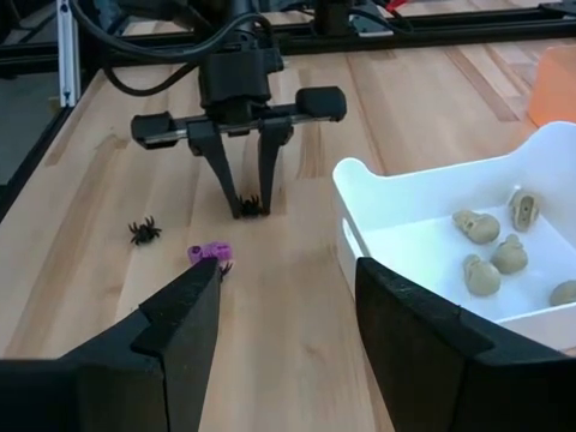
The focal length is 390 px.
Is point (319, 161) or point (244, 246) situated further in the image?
point (319, 161)

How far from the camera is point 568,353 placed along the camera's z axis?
0.259 m

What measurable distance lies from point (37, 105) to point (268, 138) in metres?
2.423

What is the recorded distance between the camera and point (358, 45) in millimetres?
579

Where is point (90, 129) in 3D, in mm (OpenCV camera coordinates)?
(-242, -106, 460)

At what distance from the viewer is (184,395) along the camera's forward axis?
0.226ft

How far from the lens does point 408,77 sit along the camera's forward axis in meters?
0.522

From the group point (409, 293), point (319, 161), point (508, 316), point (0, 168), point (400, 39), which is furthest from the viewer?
point (0, 168)

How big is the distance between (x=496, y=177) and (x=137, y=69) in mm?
499

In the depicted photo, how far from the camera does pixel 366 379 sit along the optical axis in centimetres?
25.1

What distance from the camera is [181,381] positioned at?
66mm

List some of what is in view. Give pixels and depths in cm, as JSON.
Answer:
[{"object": "white tray", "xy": [423, 191], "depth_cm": 31.4}]

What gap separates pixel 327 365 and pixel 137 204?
0.749ft

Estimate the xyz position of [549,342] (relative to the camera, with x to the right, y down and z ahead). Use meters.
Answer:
(0.147, 0.072, 0.231)

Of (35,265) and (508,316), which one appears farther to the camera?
(35,265)

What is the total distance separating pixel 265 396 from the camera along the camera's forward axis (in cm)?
24.3

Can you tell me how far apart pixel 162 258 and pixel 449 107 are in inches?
14.40

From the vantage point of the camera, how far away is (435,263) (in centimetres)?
30.7
